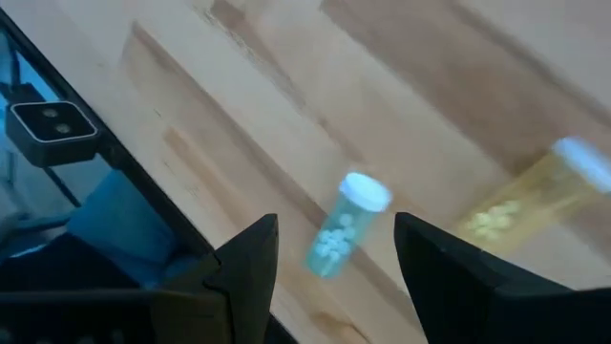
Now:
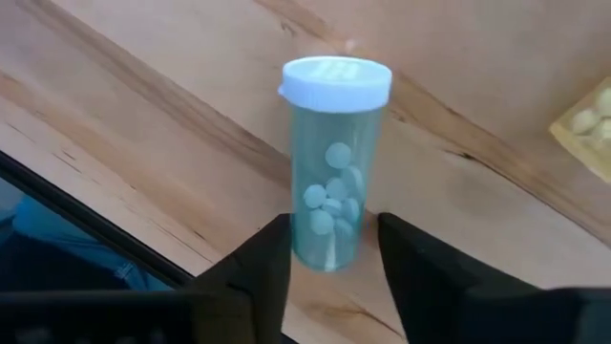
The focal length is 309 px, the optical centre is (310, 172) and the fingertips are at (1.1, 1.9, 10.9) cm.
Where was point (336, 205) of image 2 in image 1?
[334, 243]
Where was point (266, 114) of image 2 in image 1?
[327, 195]
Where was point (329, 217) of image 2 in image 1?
[328, 248]
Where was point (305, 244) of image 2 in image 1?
[315, 262]
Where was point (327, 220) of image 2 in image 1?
[327, 250]
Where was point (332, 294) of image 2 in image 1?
[334, 309]
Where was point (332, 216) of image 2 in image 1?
[330, 248]
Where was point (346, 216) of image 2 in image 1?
[338, 250]
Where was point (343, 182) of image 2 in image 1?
[343, 233]
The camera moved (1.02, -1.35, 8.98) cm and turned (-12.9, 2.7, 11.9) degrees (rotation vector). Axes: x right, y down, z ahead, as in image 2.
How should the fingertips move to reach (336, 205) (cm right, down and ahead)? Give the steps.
In image 1: (334, 243)
Lens distortion: small
Without the rotation = (334, 243) rotated by (12.9, -2.7, -11.9) degrees = (326, 168)
Parallax in y = 168 - 205 = -37 px
Pixels from centre = 168 - 172 = -4 px
Depth = (focal length · move down - pixels from centre · move ahead) / parallax = (309 · (-1.35) - (-4) · 8.98) / (-37) = (-417.15 - (-35.92)) / (-37) = -381.23 / (-37) = 10.3 cm
Right of the camera = (x - centre x) · depth / focal length = (336 - 310) · 10.3 / 309 = 0.9 cm
Down from the camera = (y - centre y) · depth / focal length = (205 - 172) · 10.3 / 309 = 1.1 cm
Offset = (right, down, depth) - fingertips = (0.9, 1.1, 10.3) - (1.1, 1.9, 10.9) = (-0.2, -0.8, -0.6) cm
Between the fingers? yes
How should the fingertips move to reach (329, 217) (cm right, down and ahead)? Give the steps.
In image 1: (328, 248)
Lens distortion: small
Without the rotation = (328, 248) rotated by (12.9, -2.7, -11.9) degrees = (321, 174)
Parallax in y = 174 - 217 = -43 px
Pixels from centre = 174 - 172 = 2 px
Depth = (focal length · move down - pixels from centre · move ahead) / parallax = (309 · (-1.35) - 2 · 8.98) / (-43) = (-417.15 - 17.96) / (-43) = -435.11 / (-43) = 10.1 cm
Right of the camera = (x - centre x) · depth / focal length = (329 - 310) · 10.1 / 309 = 0.6 cm
Down from the camera = (y - centre y) · depth / focal length = (217 - 172) · 10.1 / 309 = 1.5 cm
Offset = (right, down, depth) - fingertips = (0.6, 1.5, 10.1) - (1.1, 1.9, 10.9) = (-0.5, -0.4, -0.8) cm
Between the fingers? yes
